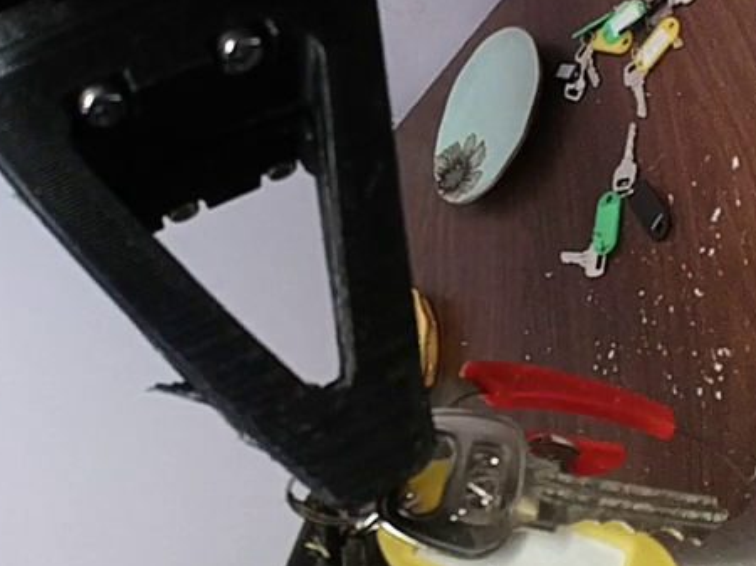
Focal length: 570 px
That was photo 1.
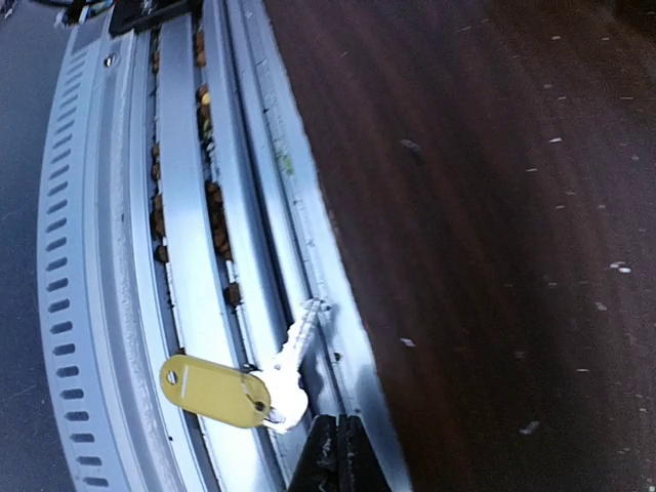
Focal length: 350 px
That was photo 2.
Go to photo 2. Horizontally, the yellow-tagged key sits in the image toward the left.
